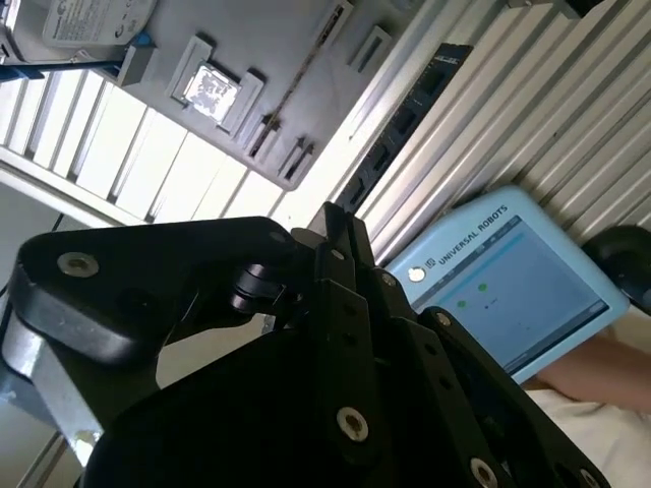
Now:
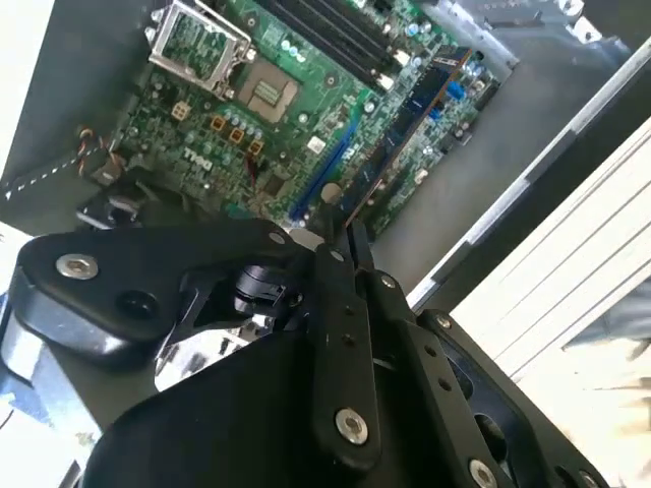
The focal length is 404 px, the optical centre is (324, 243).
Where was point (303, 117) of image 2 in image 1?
out of view
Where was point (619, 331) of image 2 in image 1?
out of view
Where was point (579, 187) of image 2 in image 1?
out of view
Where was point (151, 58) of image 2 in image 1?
out of view
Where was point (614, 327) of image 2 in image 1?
out of view
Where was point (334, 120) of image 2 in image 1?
out of view
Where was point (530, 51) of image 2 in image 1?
out of view
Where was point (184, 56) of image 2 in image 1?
out of view
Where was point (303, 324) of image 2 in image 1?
on the gripper
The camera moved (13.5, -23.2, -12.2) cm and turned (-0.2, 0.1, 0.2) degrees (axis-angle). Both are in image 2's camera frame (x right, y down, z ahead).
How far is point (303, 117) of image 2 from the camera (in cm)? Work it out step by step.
Match in image 1: out of view, so can't triangulate
Depth ≈ 34.2 cm
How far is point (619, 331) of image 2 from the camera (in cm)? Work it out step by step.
Match in image 1: out of view, so can't triangulate
Depth ≈ 75.7 cm
